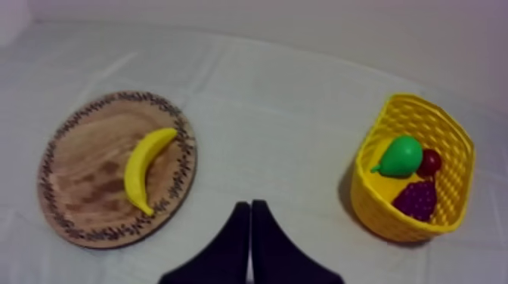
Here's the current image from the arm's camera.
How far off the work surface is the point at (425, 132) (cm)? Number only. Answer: 4.9
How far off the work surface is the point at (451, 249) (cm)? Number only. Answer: 0.0
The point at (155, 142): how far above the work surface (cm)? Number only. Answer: 3.5
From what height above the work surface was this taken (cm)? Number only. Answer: 40.9
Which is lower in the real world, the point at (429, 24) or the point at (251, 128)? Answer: point at (251, 128)
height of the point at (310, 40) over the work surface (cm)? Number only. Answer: 2.2
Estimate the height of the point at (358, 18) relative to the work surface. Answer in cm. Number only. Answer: 9.8
